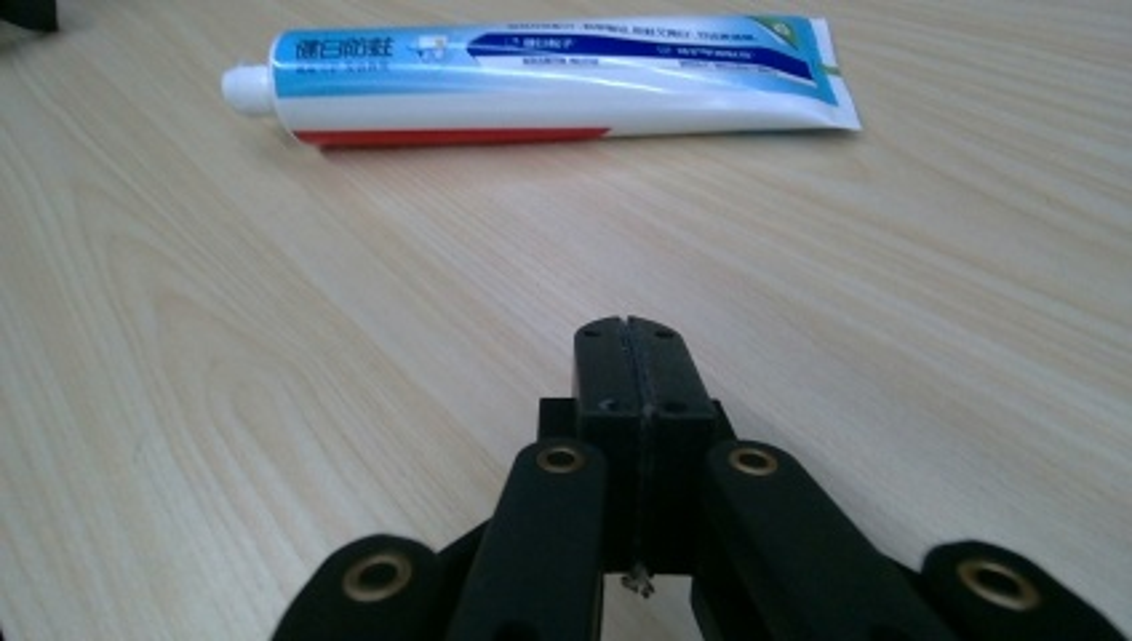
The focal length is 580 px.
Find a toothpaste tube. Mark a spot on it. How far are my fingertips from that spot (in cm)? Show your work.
Where the fingertips would meet: pixel (610, 364), depth ≈ 11.2 cm
Toothpaste tube: pixel (610, 76), depth ≈ 18.0 cm
Forward = object depth − fingertip depth = 18.0 − 11.2 = 6.8 cm
Right of the fingertips ≈ 0.5 cm
Down from the fingertips ≈ -8.5 cm
Straight-line distance = √(forward² + right² + down²) = √(6.8² + 0.5² + (-8.5)²) = 10.9 cm
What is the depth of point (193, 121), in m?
0.235
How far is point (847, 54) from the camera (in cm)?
19.8
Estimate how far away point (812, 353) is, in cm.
14.3
